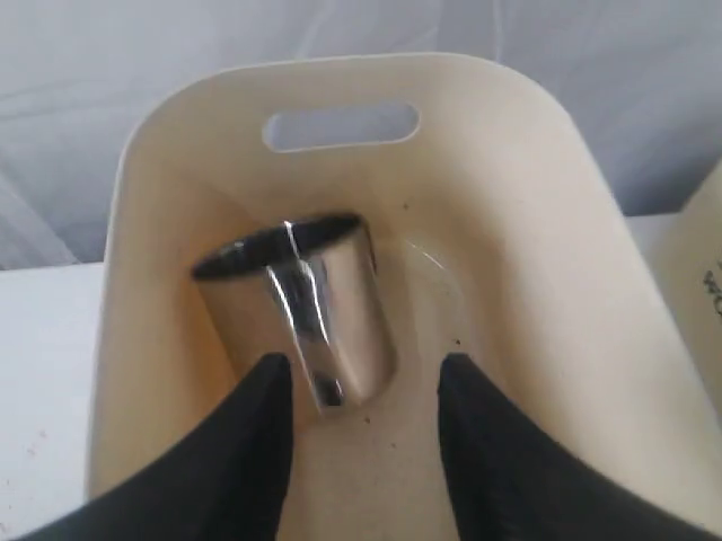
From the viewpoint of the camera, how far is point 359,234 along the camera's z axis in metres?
0.285

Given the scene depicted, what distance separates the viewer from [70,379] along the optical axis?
30.8 cm

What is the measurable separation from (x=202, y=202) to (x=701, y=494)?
0.730 ft

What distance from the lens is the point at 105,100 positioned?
322mm

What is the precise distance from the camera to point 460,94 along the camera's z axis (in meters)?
0.256

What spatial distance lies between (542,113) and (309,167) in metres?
0.121

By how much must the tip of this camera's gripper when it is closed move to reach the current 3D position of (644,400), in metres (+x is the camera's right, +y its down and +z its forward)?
(0.096, 0.021, 0.073)

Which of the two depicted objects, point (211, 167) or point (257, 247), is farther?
point (257, 247)

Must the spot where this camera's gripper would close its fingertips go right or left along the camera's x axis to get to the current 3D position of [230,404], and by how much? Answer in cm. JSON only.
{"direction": "left", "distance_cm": 2.3}

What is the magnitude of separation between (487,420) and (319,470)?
0.738 ft

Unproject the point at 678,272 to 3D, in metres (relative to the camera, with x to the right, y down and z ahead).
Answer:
(0.178, 0.015, 0.313)

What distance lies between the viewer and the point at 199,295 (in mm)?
266

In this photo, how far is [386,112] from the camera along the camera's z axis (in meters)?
0.349

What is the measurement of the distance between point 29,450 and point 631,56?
0.408 m

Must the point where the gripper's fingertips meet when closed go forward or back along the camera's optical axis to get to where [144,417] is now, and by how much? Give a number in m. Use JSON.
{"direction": "forward", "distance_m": 0.056}

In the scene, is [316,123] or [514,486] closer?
[514,486]

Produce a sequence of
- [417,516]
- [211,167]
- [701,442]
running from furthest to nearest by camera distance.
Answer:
[417,516]
[211,167]
[701,442]

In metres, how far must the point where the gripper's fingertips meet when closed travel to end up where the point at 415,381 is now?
0.205

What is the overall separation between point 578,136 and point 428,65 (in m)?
0.072

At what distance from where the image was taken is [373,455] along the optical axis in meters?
0.294

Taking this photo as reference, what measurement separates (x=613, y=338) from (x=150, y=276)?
17.3 cm

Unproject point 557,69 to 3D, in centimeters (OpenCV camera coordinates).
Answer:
(12.2, -10.9, 34.5)

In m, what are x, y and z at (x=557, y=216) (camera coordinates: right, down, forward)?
(0.083, -0.012, 0.234)

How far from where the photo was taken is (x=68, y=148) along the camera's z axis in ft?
1.147

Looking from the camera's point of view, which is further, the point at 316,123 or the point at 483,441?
the point at 316,123

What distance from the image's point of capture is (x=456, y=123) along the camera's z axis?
27.0 centimetres

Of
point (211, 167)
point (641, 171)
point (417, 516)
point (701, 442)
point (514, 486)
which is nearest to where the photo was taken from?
point (514, 486)
